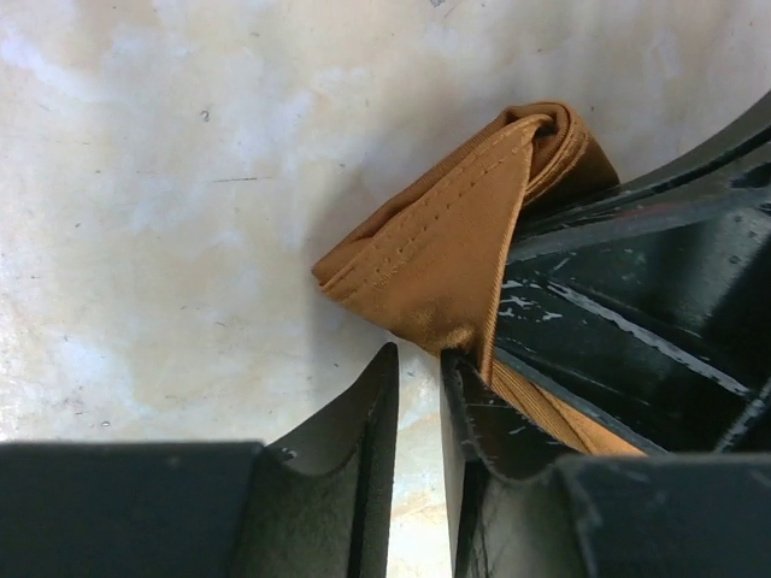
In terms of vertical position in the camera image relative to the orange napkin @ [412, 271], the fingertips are further down.
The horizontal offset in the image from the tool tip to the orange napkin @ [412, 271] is 0.2 cm to the left.
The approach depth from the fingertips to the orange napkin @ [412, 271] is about 0.7 cm.
